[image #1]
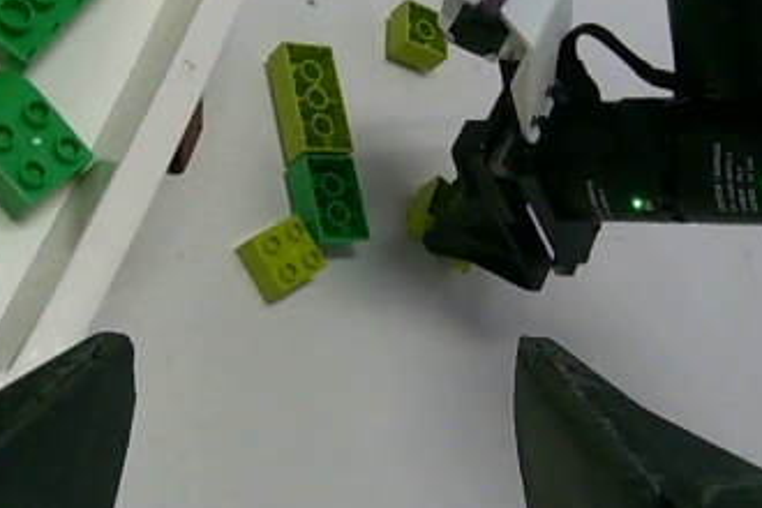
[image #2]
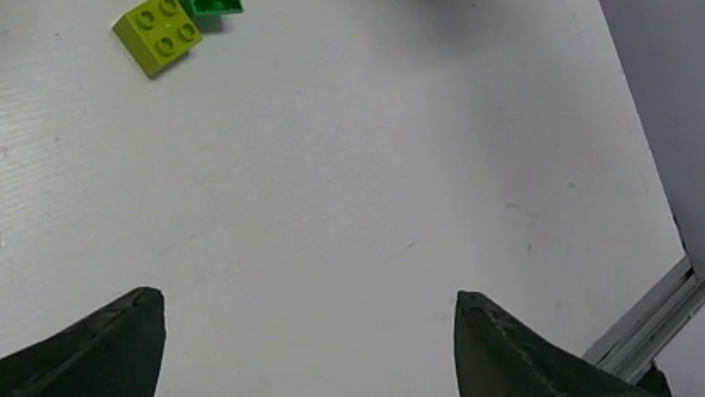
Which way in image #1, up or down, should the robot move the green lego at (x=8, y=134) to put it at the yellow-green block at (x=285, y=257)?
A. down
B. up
A.
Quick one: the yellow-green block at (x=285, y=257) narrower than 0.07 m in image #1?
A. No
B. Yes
B.
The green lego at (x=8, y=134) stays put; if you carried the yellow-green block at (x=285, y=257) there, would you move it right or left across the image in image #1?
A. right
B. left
B.
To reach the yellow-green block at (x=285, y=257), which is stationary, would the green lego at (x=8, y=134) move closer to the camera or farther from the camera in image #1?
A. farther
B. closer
A.
